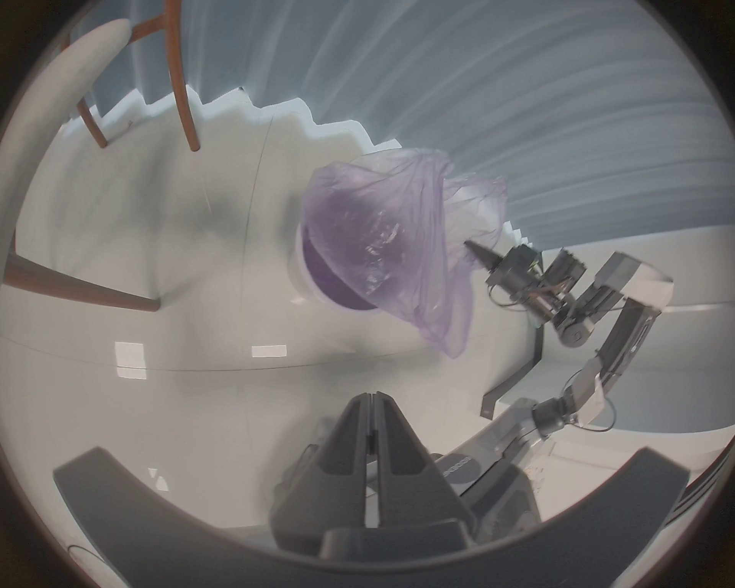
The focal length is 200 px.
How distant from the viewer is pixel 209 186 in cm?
38.7

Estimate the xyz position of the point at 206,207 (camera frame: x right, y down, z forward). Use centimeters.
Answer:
(-40.3, -21.6, 38.6)

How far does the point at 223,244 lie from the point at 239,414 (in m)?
0.431

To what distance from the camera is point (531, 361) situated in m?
1.482

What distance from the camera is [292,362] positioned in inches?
19.40

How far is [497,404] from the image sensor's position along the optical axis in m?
0.908

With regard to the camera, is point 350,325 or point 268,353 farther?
point 350,325

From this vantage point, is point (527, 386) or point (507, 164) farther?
point (527, 386)

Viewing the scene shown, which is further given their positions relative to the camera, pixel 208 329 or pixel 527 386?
pixel 527 386

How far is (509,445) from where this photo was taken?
0.952 ft

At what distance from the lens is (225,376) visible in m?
0.397

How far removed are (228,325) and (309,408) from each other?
0.316 meters

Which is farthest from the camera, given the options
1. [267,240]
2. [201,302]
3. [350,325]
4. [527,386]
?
[527,386]

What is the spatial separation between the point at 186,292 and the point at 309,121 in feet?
2.141

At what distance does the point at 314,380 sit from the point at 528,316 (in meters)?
1.825

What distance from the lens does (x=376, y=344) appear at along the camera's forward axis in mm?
641

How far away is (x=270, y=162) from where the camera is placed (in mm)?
474

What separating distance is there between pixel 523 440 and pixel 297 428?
0.580 metres

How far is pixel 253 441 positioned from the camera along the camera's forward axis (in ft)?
1.345

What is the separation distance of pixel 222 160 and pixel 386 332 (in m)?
0.727

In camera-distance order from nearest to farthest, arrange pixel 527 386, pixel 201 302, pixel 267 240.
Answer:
1. pixel 201 302
2. pixel 267 240
3. pixel 527 386

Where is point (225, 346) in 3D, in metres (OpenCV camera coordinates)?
(-0.340, 0.126, 0.404)

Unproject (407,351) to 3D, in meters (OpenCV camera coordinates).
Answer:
(0.149, 0.212, 0.711)
